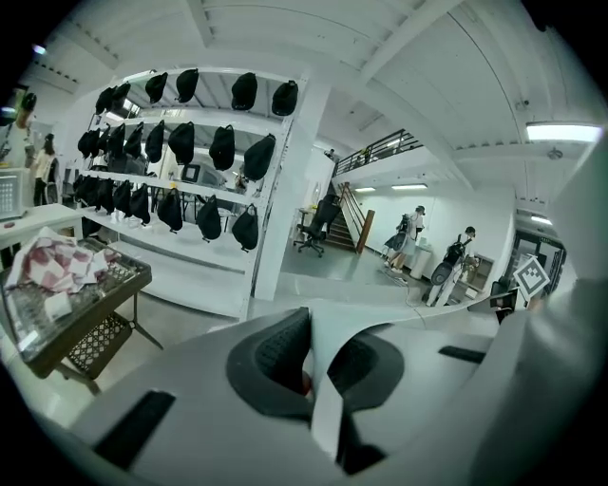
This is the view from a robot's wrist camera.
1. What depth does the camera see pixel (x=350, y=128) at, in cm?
The depth is 541.8 cm.
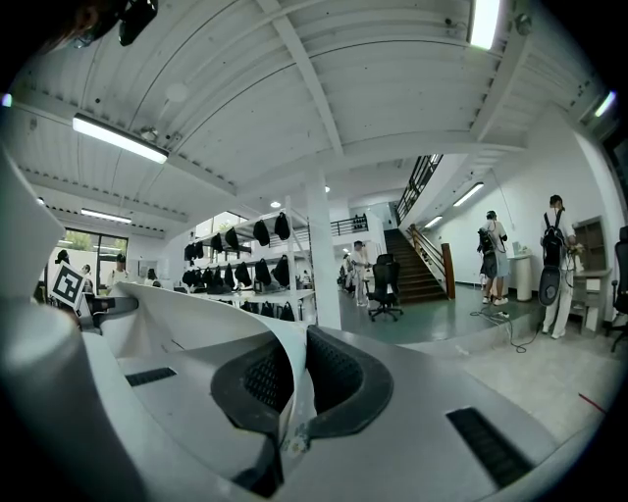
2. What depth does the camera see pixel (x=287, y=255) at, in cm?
The depth is 131.6 cm.
